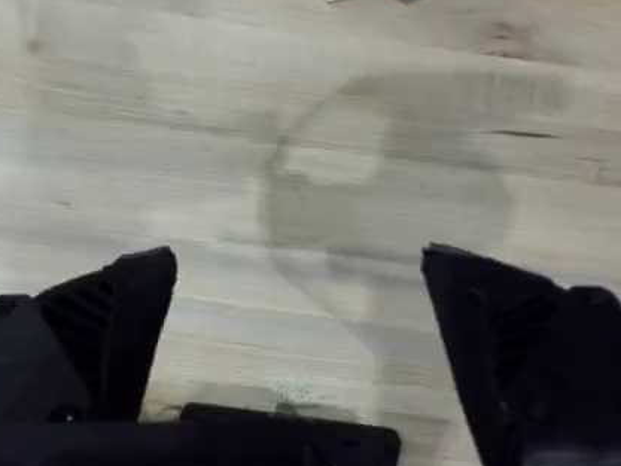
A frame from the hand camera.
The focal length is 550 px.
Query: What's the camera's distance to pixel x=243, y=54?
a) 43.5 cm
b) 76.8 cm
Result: a)
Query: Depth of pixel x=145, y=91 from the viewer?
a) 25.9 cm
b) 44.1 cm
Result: b)
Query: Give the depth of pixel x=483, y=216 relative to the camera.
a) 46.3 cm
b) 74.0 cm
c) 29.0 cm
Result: a)
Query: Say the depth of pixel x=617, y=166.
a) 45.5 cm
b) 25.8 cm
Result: a)
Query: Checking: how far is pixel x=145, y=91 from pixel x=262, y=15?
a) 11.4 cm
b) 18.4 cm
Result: a)
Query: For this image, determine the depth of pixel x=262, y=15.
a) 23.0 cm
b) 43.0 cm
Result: b)
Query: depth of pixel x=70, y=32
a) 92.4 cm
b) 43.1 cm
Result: b)
